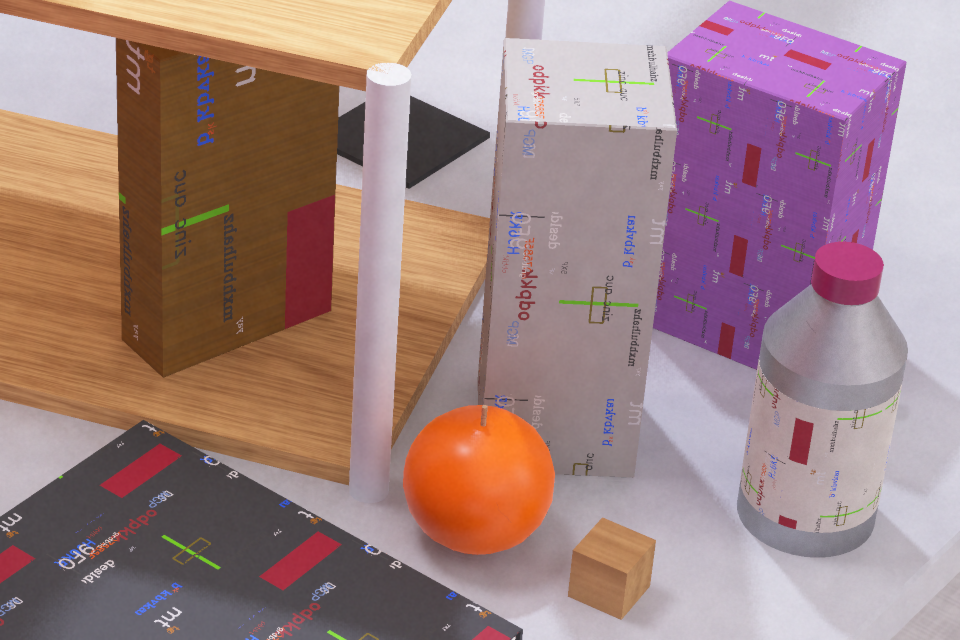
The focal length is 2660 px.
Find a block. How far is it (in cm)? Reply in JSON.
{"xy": [611, 568], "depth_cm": 116.0}
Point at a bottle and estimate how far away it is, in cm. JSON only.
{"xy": [823, 410], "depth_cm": 116.6}
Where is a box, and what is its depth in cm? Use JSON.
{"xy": [220, 203], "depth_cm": 124.1}
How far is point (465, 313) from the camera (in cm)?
135.2
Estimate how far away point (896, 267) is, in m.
1.412
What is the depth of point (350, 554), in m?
1.169
